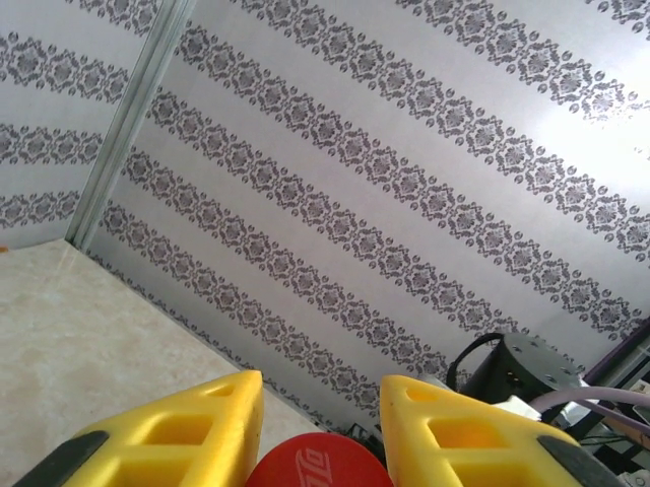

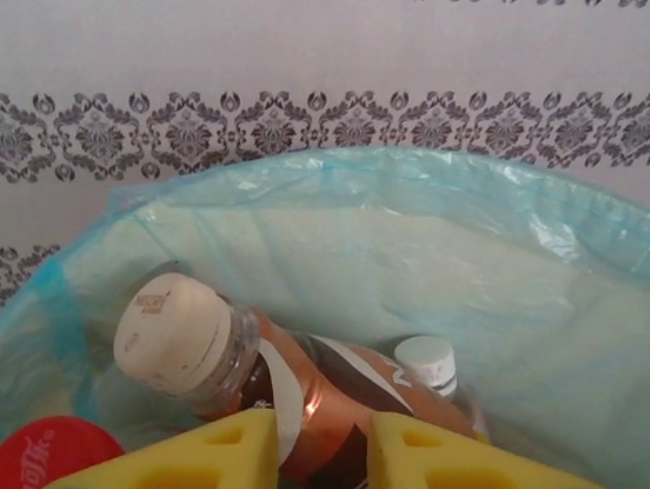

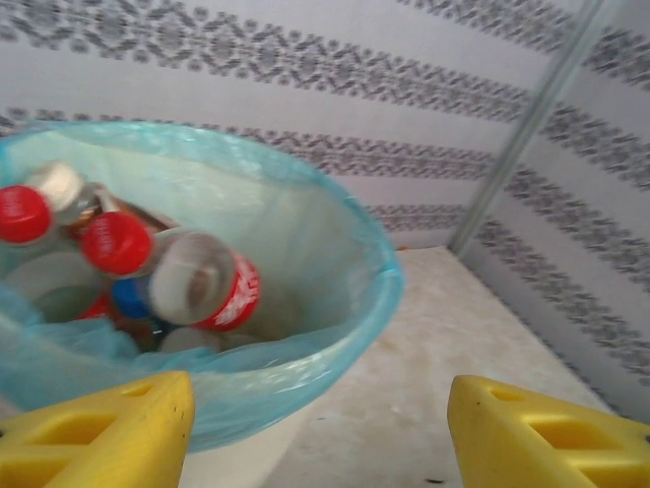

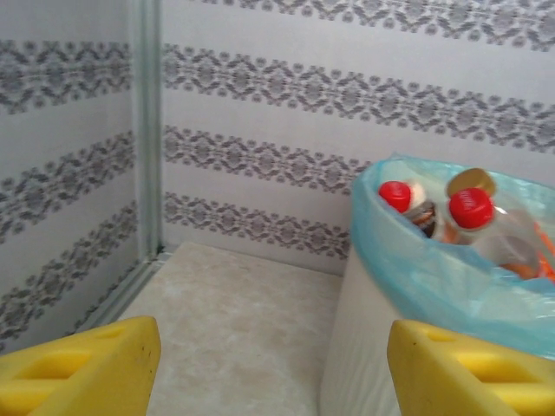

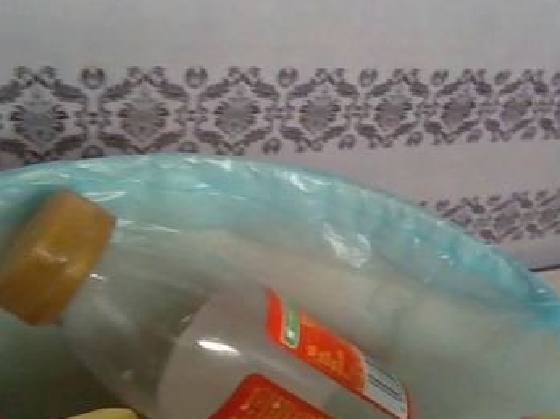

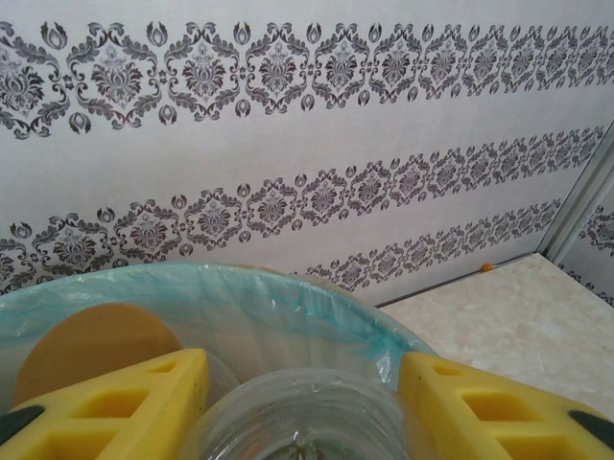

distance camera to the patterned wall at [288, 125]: 33.6 cm.
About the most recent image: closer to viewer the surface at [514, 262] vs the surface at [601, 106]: The surface at [601, 106].
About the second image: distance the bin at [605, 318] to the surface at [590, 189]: 5.6 cm.
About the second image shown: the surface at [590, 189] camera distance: 21.2 cm.
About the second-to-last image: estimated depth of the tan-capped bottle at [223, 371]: 20.4 cm.
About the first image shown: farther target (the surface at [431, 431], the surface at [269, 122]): The surface at [269, 122].
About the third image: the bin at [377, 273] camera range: 26.5 cm.
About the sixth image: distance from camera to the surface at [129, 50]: 24.7 cm.
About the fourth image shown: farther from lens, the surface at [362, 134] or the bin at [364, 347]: The surface at [362, 134].
